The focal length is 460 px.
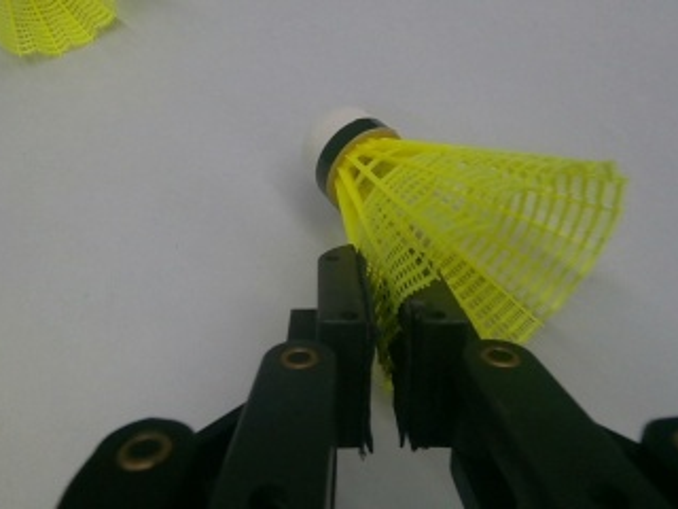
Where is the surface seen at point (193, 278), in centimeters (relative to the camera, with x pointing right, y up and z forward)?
(-4.1, -0.7, 13.0)

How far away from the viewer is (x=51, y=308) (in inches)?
4.90

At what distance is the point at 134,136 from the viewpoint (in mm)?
153

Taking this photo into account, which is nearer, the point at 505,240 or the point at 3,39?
the point at 505,240

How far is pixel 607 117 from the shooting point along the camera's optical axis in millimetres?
165

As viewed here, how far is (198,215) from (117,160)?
1.41 inches

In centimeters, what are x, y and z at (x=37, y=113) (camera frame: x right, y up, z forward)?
(-10.5, 4.9, 15.6)

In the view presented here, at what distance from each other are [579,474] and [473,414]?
0.017m

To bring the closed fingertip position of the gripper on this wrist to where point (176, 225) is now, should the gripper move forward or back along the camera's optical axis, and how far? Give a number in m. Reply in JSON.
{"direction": "forward", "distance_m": 0.025}

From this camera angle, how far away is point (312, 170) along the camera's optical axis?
13.5 cm

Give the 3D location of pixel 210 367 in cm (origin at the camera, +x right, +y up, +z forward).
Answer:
(-3.3, -2.9, 11.8)

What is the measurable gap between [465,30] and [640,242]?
4.09 inches

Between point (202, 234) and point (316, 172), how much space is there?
0.039 metres

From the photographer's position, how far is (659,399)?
0.396ft

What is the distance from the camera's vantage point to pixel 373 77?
170 millimetres

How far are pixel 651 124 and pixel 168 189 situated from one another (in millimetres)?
168

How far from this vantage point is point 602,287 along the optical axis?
135mm

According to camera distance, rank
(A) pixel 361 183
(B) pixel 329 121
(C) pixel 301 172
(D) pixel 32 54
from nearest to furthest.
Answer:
(A) pixel 361 183 → (B) pixel 329 121 → (C) pixel 301 172 → (D) pixel 32 54

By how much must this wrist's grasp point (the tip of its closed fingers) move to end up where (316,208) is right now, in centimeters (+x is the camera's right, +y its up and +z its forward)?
(-1.4, 2.3, 3.0)

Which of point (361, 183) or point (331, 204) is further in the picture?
point (331, 204)

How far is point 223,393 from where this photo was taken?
11.5cm

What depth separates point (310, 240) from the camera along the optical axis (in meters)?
0.137

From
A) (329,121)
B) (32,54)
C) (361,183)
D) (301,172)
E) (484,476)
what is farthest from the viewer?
(32,54)

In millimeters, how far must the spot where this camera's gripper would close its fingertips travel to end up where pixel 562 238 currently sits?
54

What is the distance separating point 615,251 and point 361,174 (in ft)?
0.292

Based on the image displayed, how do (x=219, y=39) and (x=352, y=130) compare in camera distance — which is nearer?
(x=352, y=130)

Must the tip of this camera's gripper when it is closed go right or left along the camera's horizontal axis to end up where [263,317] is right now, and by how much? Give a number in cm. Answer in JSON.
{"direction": "left", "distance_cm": 2.8}
